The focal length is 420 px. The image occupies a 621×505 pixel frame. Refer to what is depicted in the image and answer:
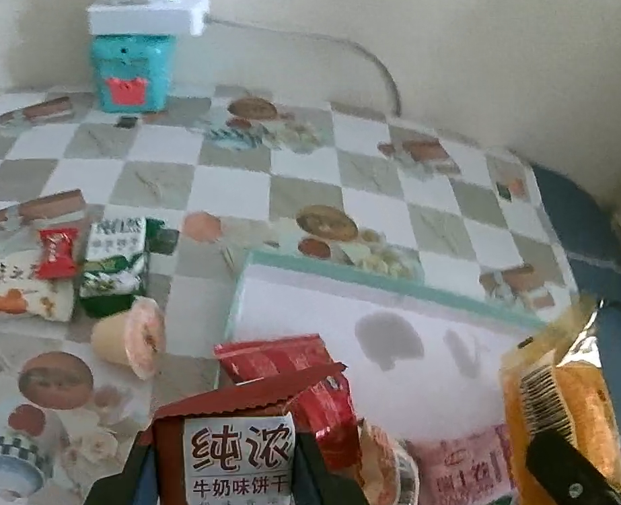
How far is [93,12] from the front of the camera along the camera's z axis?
0.31 m

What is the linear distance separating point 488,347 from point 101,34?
1.494 ft

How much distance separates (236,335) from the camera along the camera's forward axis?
0.26 meters

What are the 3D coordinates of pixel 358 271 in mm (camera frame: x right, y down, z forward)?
(34, 12, 290)

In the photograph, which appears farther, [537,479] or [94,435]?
[94,435]

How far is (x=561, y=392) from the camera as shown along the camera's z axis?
13.2cm

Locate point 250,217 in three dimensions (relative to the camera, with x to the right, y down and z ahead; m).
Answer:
(-0.048, -0.029, 0.337)

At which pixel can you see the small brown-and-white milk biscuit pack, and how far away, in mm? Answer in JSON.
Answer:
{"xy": [234, 481], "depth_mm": 99}

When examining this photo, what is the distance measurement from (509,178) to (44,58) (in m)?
0.58

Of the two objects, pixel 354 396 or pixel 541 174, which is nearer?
pixel 354 396

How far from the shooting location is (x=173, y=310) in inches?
10.55

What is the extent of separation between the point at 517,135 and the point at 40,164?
58.7 centimetres

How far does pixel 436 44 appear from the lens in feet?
1.41

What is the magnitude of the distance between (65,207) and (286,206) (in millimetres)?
187

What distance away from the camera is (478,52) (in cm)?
43.5

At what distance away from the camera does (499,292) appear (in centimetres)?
36.1

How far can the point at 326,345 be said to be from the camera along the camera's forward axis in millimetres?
278

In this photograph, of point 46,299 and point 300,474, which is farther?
point 46,299
